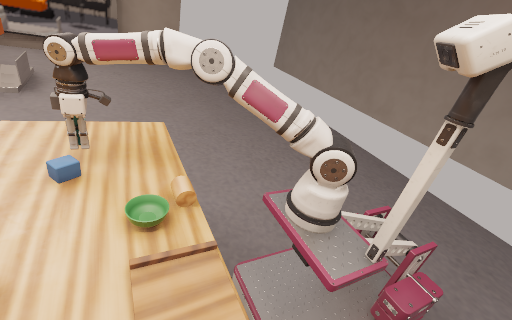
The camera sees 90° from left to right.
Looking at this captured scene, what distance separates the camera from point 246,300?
1.093 meters

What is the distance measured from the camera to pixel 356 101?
537.5 cm

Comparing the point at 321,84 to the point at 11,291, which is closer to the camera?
the point at 11,291

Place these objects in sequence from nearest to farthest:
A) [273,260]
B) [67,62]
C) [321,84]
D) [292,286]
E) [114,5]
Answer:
[67,62] → [292,286] → [273,260] → [114,5] → [321,84]

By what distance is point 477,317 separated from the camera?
153.6cm

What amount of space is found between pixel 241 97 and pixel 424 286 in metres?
1.175

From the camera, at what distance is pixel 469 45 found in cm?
39.4

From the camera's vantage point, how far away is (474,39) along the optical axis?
0.389 metres

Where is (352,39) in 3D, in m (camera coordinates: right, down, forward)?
(2.014, -2.515, 5.366)

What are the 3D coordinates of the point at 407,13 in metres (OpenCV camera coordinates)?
(2.570, -2.486, 4.362)

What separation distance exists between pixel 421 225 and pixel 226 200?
1.708m

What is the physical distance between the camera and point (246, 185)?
220.9cm

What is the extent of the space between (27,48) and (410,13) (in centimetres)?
643.1

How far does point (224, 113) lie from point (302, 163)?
141.9 cm

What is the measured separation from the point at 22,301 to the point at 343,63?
6.132 meters

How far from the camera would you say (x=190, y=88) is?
167.50 inches

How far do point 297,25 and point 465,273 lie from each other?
21.975ft

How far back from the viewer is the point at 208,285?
0.511 metres

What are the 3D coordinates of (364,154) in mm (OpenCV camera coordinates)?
(1419, -72, 3361)

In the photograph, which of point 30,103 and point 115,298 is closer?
point 115,298

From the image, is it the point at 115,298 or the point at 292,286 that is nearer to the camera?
the point at 115,298

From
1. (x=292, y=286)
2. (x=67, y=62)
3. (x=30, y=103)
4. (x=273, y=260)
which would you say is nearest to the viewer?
(x=67, y=62)

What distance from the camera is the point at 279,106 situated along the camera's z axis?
0.625 m
